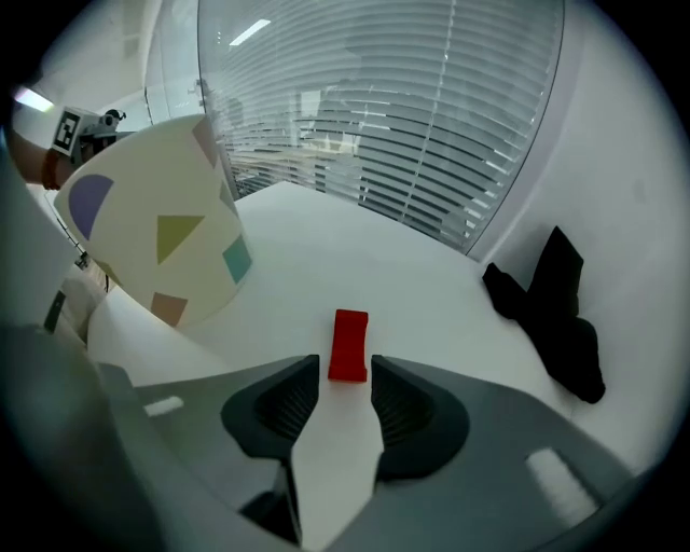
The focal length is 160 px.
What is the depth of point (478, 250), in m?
0.26
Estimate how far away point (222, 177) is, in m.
0.13
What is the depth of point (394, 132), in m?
0.24
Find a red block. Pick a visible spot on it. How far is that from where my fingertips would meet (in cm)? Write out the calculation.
Where the fingertips would meet: at (335, 349), depth ~ 10.7 cm
Red block: at (347, 336), depth ~ 14.8 cm
Forward = object depth - fingertip depth = 14.8 - 10.7 = 4.1 cm
Right of the fingertips ~ 0.9 cm
Down from the fingertips ~ 0.7 cm
Distance = sqrt(forward**2 + right**2 + down**2) = sqrt(4.1**2 + 0.9**2 + 0.7**2) = 4.3 cm
